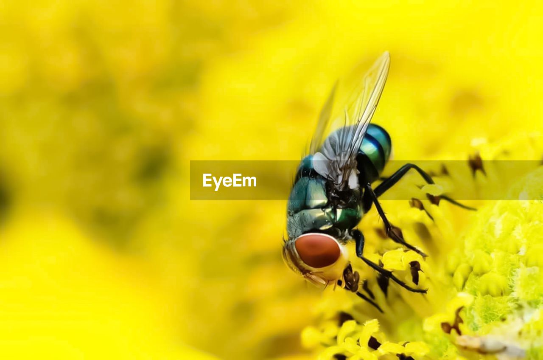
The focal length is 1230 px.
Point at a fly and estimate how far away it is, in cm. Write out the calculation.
Pixel: (343, 191)
Opposite edges: (326, 284), (383, 54)
Size in pixels = sqrt((383 - 326)^2 + (284 - 54)^2) = 237 px
True size ≈ 1.2 cm
Distance from the camera = focal length * true size / size in pixels = 1230 * 1.2 / 237 = 6.2 cm
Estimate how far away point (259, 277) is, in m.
0.072
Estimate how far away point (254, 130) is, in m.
0.075
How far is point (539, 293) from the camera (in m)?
0.059
